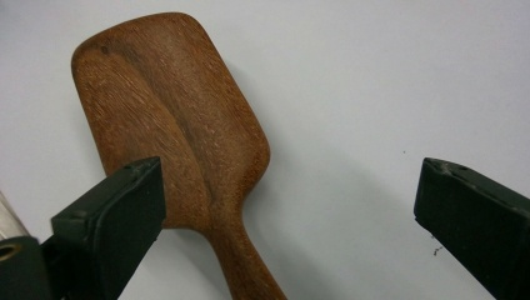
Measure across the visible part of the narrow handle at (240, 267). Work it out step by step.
True size ≈ 1.8 cm
Edges: (225, 276), (259, 256)
Apparent size = √((259 - 225)² + (276 - 256)²) = 39 px
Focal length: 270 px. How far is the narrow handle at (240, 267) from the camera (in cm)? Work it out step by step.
Distance from the camera = focal length · true size / apparent size = 270 · 1.8 / 39 = 12.5 cm
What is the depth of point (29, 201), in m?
0.17
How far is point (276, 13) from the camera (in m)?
0.24
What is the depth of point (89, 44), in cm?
15.4
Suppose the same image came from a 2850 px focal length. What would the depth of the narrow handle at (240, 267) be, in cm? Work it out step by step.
Distance from the camera = focal length · true size / apparent size = 2850 · 1.8 / 39 = 131.5 cm
